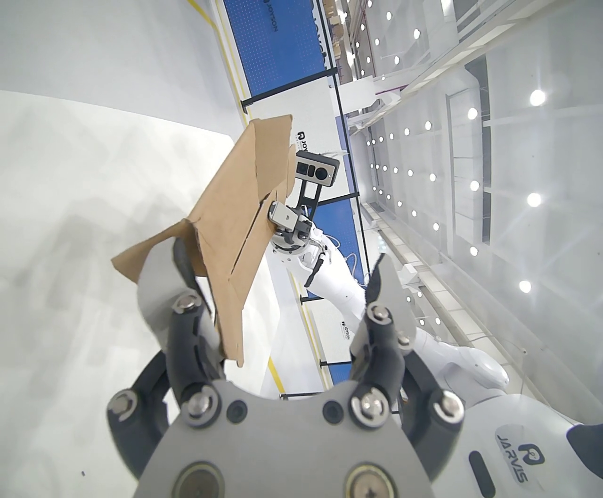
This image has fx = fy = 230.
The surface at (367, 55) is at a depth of 4.9m.
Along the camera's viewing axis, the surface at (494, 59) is 3.0m out.
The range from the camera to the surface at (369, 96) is 4.3m.
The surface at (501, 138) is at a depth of 3.3m.
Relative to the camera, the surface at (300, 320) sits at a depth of 3.4m.
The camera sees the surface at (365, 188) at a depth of 6.6m.
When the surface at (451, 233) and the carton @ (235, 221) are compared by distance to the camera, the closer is the carton @ (235, 221).
